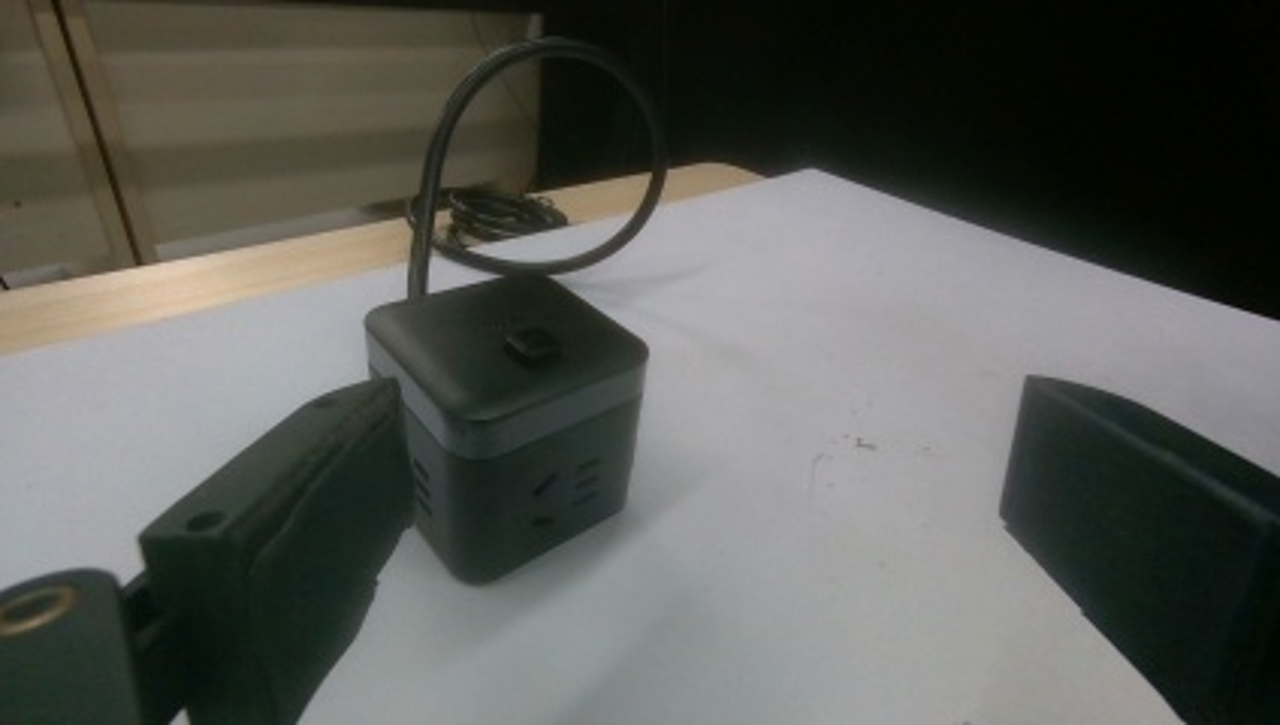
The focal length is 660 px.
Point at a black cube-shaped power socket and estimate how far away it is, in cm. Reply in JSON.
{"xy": [517, 370], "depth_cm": 16.1}
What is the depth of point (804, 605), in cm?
18.3
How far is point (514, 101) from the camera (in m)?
1.685
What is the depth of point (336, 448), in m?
0.070
